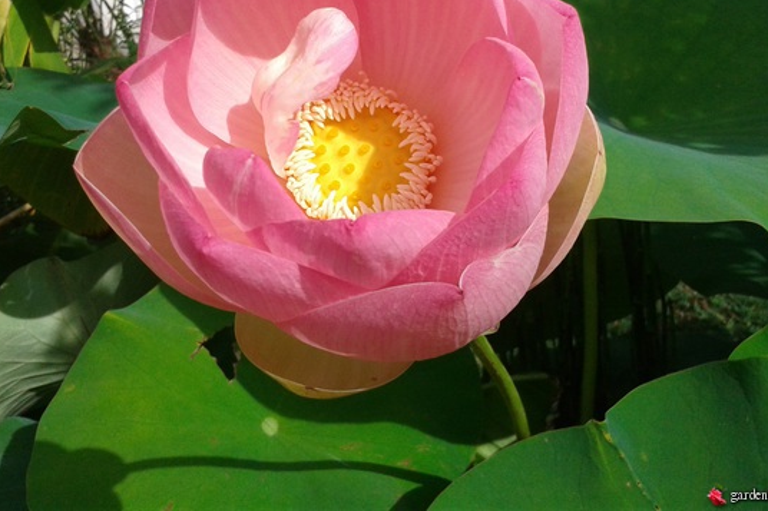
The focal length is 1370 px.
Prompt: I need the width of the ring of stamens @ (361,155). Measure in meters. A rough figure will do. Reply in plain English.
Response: I'd say 0.06 metres.

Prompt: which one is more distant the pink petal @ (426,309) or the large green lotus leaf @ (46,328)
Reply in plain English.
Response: The large green lotus leaf is the more distant one.

